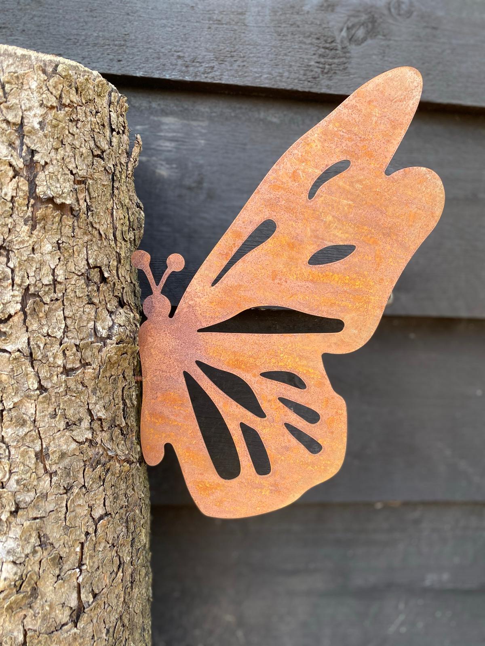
**Question:** Tell me the distance between the metal butterfly silhouette @ (306, 271) and the point at (5, 439). Roughly is fine. Don't use digits.
**Answer:** Fourteen centimetres

**Question:** is the metal butterfly silhouette further away than 60 centimetres from cam
Write 1 for yes and 0 for no.
**Answer:** 0

**Question:** Tell me if the point at (63, 312) is nearer to the camera than 40 centimetres. Write 1 for yes and 0 for no.
**Answer:** 1

**Question:** Is the point at (5, 439) located more distant from the camera compared to the point at (256, 342)? Write 1 for yes and 0 for no.
**Answer:** 0

**Question:** Range to the point at (21, 306)? Roughly is fine. Don't use digits.
**Answer:** Twenty-one centimetres

**Question:** Say how far the point at (256, 342) is from the point at (63, 312). Roughly is fine. Don't use digits.
**Answer:** Nine centimetres

